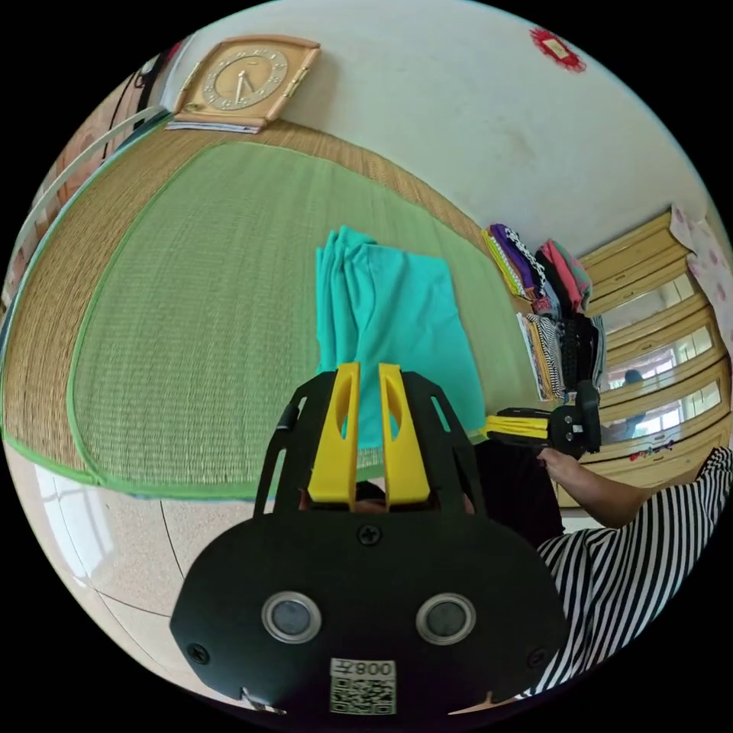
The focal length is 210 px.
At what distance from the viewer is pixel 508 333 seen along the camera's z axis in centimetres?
72.6

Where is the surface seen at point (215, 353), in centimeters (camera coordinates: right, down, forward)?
(-18.6, -2.4, 21.9)

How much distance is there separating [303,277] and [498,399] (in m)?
0.56

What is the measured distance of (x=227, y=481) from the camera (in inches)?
7.32

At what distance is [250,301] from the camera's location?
259 mm

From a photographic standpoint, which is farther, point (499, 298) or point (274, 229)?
point (499, 298)

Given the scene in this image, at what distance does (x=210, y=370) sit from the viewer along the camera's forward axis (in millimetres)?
211

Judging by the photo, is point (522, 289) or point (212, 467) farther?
point (522, 289)

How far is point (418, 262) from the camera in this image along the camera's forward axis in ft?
1.52

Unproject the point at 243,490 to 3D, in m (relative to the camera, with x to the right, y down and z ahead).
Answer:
(-0.141, 0.131, 0.192)

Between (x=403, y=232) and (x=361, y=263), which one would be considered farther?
(x=403, y=232)

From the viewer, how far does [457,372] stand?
415 millimetres

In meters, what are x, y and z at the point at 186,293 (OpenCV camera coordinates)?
(-0.243, -0.105, 0.209)

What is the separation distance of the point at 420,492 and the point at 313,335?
271 mm

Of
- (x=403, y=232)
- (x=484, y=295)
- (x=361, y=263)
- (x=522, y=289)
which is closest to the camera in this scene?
(x=361, y=263)

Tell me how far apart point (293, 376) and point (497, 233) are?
51.25 inches

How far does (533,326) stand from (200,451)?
1.15 meters

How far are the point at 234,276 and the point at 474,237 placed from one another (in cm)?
110.4

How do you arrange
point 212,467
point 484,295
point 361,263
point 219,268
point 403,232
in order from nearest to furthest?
1. point 212,467
2. point 219,268
3. point 361,263
4. point 403,232
5. point 484,295

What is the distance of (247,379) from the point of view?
23.2 cm

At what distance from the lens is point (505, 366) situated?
0.62 metres

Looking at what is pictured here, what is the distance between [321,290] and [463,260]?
0.62 meters

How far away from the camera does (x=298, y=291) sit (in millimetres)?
304
